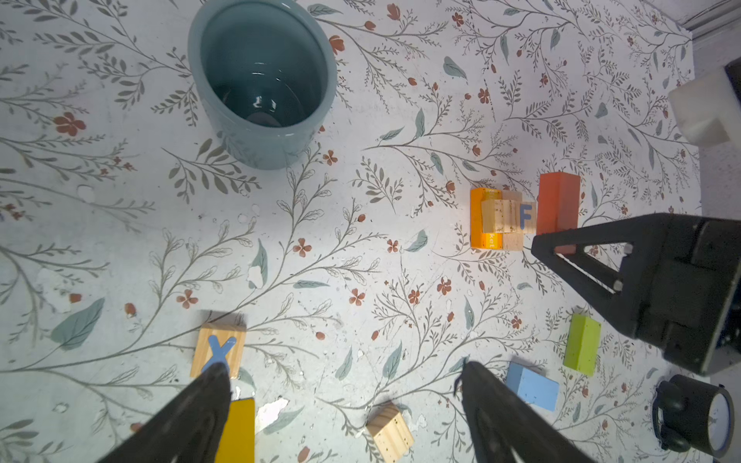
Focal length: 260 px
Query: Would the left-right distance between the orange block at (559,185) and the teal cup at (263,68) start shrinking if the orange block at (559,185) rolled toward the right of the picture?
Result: no
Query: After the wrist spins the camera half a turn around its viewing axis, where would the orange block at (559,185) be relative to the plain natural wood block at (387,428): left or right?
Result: left
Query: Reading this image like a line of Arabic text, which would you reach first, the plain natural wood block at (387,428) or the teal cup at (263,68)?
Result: the plain natural wood block
